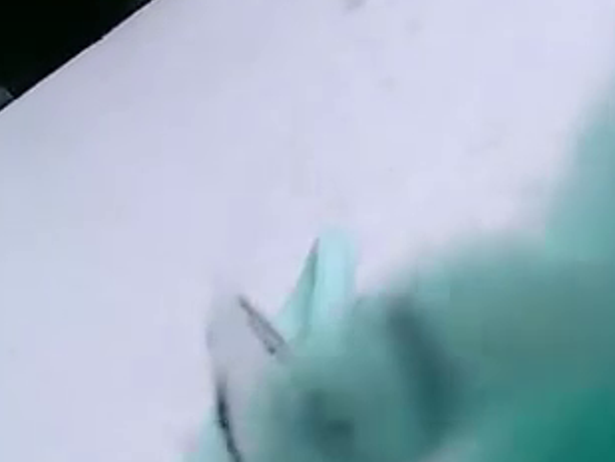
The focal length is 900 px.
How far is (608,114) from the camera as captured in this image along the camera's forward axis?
0.286 meters

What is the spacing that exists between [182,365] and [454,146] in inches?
5.03

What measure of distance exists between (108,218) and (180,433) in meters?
0.131

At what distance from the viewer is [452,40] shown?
0.371 meters

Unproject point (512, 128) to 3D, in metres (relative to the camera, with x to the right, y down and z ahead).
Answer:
(0.074, -0.037, 0.324)

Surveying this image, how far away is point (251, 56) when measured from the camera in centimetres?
43.1

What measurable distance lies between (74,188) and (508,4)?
0.692ft

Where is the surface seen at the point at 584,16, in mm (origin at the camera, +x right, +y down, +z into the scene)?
(105, -81, 344)

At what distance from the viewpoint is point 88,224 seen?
1.343ft

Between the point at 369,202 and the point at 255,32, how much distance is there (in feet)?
0.467

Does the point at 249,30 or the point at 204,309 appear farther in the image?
the point at 249,30

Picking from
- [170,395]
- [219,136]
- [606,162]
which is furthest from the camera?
[219,136]

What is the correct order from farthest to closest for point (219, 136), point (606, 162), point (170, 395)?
point (219, 136), point (170, 395), point (606, 162)

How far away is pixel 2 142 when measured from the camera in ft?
1.599

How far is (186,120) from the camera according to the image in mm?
424

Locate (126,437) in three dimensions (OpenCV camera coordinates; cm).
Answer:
(-6.4, 7.3, 31.8)

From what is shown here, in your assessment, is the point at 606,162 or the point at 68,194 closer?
the point at 606,162

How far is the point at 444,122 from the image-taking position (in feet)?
1.125

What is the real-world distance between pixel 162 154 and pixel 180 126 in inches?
0.64

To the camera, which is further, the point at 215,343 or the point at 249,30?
the point at 249,30

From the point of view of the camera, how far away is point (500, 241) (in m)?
0.260

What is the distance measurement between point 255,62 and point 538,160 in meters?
0.165

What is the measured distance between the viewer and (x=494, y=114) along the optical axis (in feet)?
1.091
